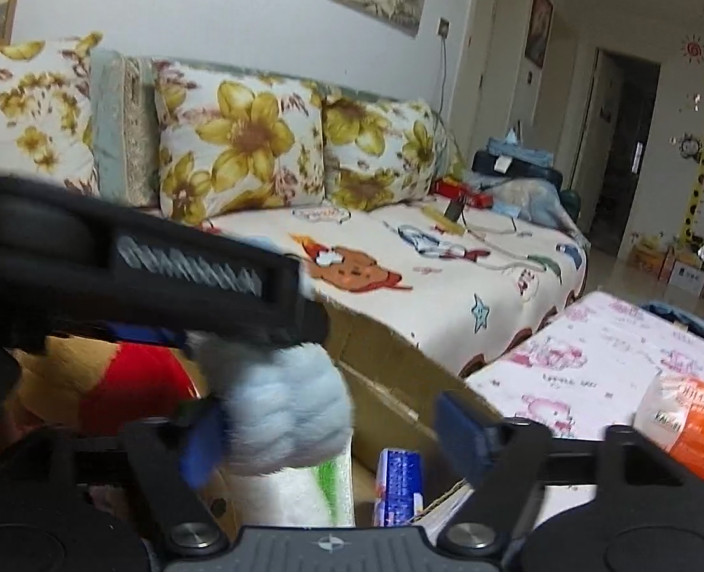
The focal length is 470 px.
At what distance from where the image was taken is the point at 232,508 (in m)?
0.163

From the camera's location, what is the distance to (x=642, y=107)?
137.37 inches

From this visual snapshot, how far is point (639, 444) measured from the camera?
0.075 metres

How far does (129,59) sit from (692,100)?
3695 millimetres

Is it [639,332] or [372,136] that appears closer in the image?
[639,332]

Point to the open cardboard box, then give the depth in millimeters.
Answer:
(394,365), 268 millimeters

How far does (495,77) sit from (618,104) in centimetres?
203.1

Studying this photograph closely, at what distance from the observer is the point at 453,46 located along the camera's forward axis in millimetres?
1825

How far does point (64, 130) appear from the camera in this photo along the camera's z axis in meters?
0.651

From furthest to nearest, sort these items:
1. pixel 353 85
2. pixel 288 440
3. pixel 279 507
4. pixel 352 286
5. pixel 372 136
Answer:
pixel 353 85
pixel 372 136
pixel 352 286
pixel 279 507
pixel 288 440

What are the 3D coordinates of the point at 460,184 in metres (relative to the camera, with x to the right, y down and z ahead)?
(0.402, -0.375, 1.692)

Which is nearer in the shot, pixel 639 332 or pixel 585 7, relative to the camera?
pixel 639 332

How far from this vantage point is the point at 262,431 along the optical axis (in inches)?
5.04

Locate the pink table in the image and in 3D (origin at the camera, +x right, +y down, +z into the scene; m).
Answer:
[603,365], at (0.301, 0.094, 0.500)

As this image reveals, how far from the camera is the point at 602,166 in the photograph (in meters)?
3.808

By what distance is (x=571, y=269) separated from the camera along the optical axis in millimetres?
1310

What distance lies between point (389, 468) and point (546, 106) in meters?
3.742

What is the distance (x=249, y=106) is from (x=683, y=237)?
11.200 feet

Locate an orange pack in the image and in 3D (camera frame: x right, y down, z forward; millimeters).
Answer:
[699, 422], at (294, 115, 307)

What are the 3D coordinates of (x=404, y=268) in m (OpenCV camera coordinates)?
(0.107, -0.035, 0.964)
